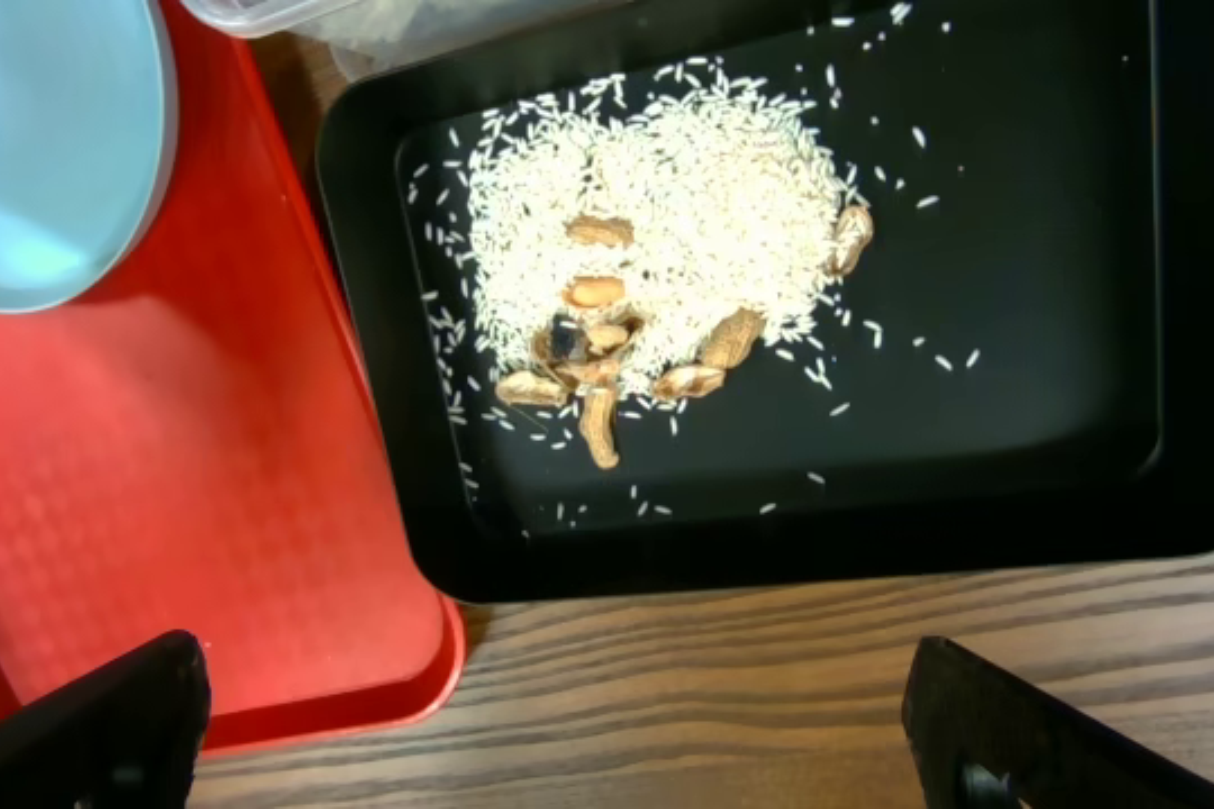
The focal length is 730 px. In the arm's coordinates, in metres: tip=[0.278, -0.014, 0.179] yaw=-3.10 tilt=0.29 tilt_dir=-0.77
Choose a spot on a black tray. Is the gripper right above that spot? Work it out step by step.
Black tray: pixel (1080, 450)
Spot straight below the gripper: (657, 390)
Error right in the picture ≈ 0.144 m
Error up in the picture ≈ -0.013 m
Picture right, in the arm's axes = (cos(yaw), sin(yaw)) = (cos(-3.10), sin(-3.10)) = (-0.999, -0.042)
Picture up, in the arm's axes = (-sin(yaw), cos(yaw)) = (0.042, -0.999)
Move = error right * picture right + error up * picture up = 0.144 * (-0.999, -0.042) + (-0.013) * (0.042, -0.999) = (-0.144, 0.007) m
New position = tip + move = (0.278, -0.014) + (-0.144, 0.007) = (0.134, -0.007) m
Length of the move = sqrt((-0.144)^2 + 0.007^2) = 0.144 m
Lined up (within 0.02 m)? 0.144 >= 0.02, so no
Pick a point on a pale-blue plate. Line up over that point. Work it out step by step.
Pale-blue plate: pixel (10, 102)
Spot straight below the gripper: (657, 390)
Error right in the picture ≈ -0.280 m
Error up in the picture ≈ 0.111 m
Picture right, in the arm's axes = (cos(yaw), sin(yaw)) = (cos(-3.10), sin(-3.10)) = (-0.999, -0.042)
Picture up, in the arm's axes = (-sin(yaw), cos(yaw)) = (0.042, -0.999)
Move = error right * picture right + error up * picture up = -0.280 * (-0.999, -0.042) + 0.111 * (0.042, -0.999) = (0.284, -0.099) m
New position = tip + move = (0.278, -0.014) + (0.284, -0.099) = (0.562, -0.113) m
Length of the move = sqrt(0.284^2 + (-0.099)^2) = 0.301 m
Lined up before the move (within 0.02 m)? 0.301 >= 0.02, so no
